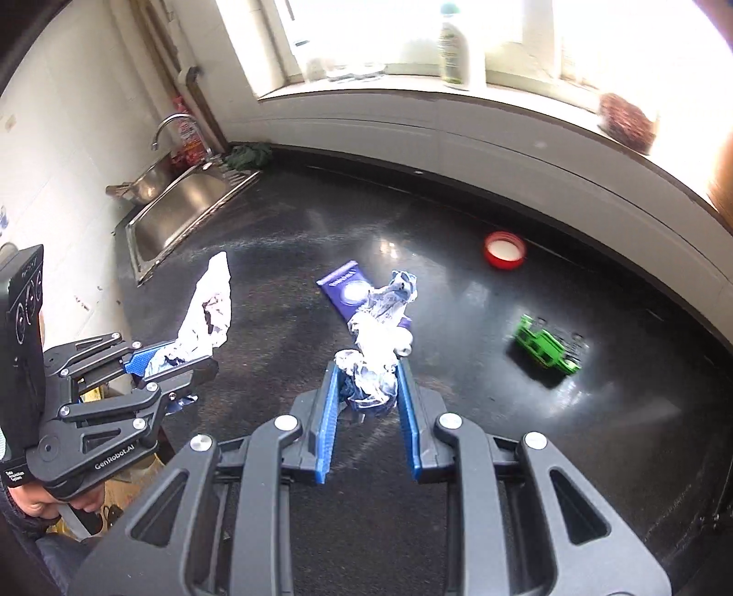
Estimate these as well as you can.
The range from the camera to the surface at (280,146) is 22.7 inches.
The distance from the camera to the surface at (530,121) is 8.7 inches.
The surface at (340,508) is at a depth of 8.0 inches.
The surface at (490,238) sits 12.7 inches from the camera.
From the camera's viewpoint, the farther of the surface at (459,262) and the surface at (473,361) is the surface at (459,262).
